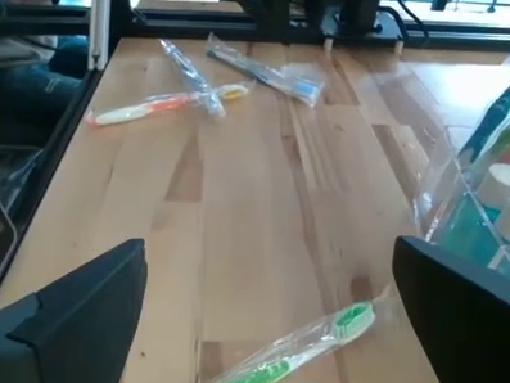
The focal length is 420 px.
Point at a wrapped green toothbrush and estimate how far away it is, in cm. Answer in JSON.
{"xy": [283, 355], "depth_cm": 24.3}
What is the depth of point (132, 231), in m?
0.317
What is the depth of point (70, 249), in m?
0.299
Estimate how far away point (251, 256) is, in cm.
30.4
